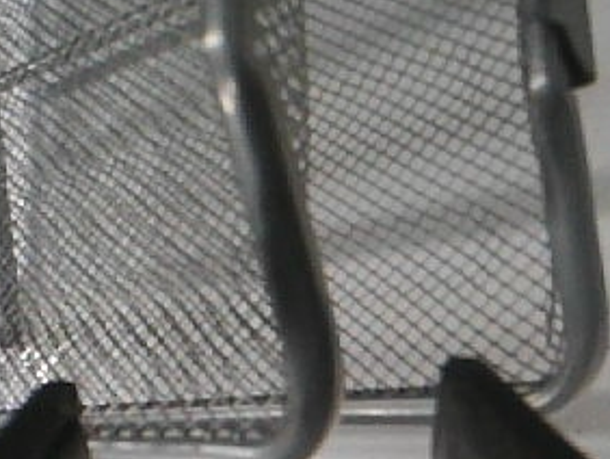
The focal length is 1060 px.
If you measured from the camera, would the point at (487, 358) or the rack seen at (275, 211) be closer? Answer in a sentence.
Depth-wise, of the point at (487, 358) and the rack seen at (275, 211), the nearer is the rack seen at (275, 211).

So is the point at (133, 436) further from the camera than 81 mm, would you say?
yes

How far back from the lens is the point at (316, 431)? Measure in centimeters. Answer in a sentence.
Along the camera's viewing axis, the point at (316, 431) is 12.7 cm out.

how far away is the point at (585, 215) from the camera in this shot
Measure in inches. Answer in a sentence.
The camera sees the point at (585, 215) at a depth of 6.3 in.

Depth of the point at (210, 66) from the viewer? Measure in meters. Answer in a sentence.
The camera is separated from the point at (210, 66) by 0.109 m.

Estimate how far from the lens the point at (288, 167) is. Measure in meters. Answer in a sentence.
The range from the camera to the point at (288, 167) is 0.111 m.

